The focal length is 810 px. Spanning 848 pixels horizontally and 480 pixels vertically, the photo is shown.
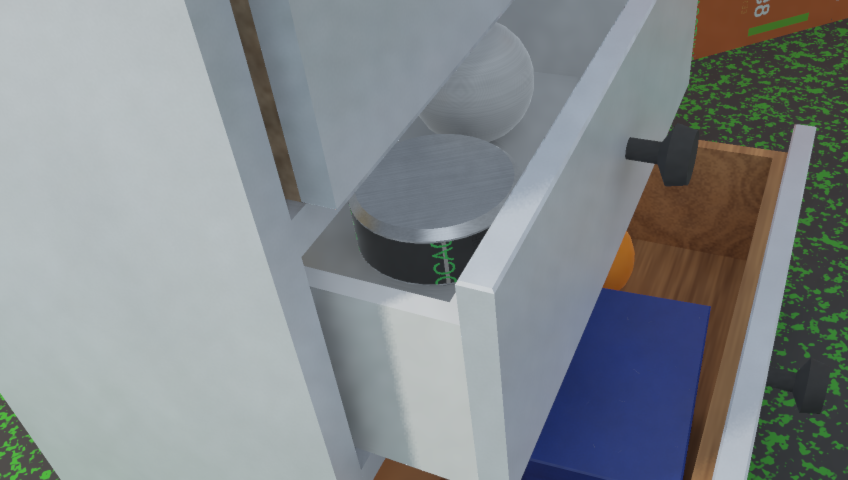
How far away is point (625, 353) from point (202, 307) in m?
0.213

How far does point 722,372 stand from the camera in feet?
1.226

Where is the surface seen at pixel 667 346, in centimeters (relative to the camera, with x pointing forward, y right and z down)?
(38.6, 11.6, 5.1)

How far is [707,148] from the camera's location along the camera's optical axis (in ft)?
1.666

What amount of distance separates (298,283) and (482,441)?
8.6 cm

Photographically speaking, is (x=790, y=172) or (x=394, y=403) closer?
(x=394, y=403)

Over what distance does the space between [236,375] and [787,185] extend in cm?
31.7

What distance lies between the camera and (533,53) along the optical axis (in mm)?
519

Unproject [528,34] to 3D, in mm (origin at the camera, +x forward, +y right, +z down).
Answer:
(512, 66, -130)

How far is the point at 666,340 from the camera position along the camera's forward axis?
1.276 feet

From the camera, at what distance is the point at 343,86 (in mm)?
222

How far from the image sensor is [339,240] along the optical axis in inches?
16.41

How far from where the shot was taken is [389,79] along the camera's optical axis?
0.245m

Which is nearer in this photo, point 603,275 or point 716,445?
point 716,445

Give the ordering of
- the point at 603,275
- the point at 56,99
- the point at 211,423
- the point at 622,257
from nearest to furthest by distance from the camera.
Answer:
1. the point at 56,99
2. the point at 211,423
3. the point at 603,275
4. the point at 622,257

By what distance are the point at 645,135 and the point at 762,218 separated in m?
0.106

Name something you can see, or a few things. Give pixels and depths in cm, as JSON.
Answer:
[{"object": "can", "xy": [431, 206], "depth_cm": 37.2}]

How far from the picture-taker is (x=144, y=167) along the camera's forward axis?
0.223 meters
